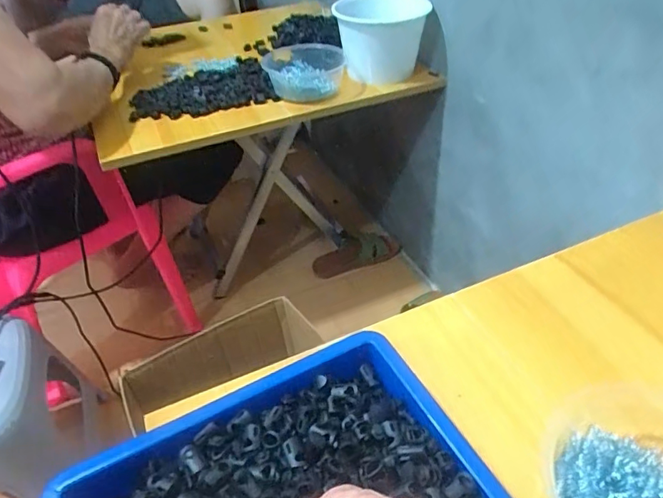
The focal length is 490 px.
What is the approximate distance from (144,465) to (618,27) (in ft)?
2.105

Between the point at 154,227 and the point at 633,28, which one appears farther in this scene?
the point at 154,227

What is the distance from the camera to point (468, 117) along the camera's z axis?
0.846 metres

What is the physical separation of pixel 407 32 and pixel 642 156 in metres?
0.428

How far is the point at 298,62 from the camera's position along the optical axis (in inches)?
34.07

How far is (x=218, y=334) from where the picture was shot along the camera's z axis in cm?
81.1

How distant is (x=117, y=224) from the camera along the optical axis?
2.901ft

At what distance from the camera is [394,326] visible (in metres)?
0.463

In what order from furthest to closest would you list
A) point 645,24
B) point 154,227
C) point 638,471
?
point 154,227
point 645,24
point 638,471

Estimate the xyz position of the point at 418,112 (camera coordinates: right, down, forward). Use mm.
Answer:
(165, -259, 941)

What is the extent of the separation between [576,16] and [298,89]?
427 mm

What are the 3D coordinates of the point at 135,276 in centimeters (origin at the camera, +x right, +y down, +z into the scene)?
(-45.8, 6.4, 115.7)

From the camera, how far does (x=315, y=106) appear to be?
85.1 cm

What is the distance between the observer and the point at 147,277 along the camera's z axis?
45.61 inches

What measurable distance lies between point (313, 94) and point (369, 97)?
96 mm

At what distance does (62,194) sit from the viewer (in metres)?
0.787

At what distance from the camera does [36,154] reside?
0.729 metres

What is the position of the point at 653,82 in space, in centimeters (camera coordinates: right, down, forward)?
(35.9, -18.6, 55.1)

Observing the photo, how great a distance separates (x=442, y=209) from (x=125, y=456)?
34.15 inches

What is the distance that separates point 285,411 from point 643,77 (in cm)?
53.7

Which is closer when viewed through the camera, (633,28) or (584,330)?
(584,330)

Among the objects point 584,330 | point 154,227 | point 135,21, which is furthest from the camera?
point 154,227

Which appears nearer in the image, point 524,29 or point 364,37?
point 524,29
